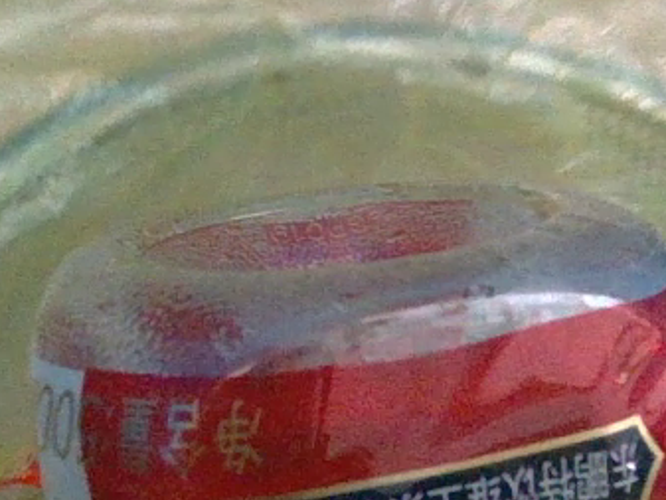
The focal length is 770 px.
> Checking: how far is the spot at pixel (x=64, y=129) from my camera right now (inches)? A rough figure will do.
4 in.
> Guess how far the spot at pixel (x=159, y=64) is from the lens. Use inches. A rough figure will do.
4 in.
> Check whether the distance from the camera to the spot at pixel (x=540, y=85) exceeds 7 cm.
Yes.
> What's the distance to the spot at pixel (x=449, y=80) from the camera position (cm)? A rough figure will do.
14 cm.
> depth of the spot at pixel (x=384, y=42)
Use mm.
128 mm.
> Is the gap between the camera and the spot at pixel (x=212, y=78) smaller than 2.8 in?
No.
